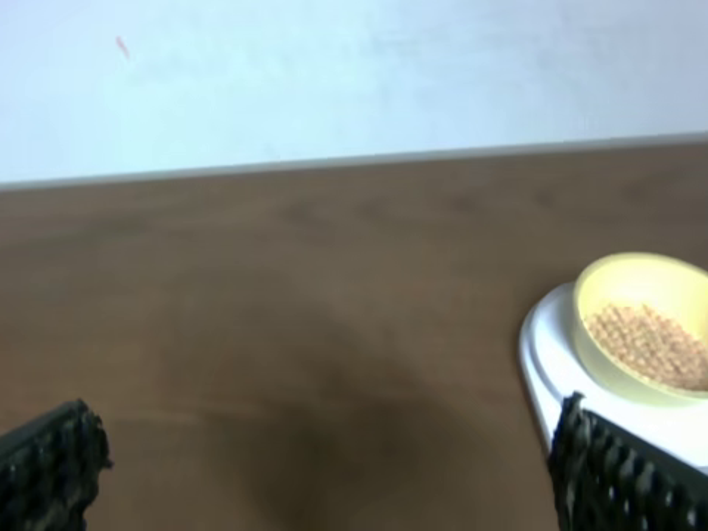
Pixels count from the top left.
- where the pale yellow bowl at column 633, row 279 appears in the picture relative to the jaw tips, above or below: above
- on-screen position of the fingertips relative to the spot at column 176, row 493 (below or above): above
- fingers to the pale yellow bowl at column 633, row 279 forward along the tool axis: 0.257 meters
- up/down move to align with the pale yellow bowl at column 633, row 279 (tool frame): 0.100 meters down
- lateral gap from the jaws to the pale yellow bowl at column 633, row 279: 0.235 meters right
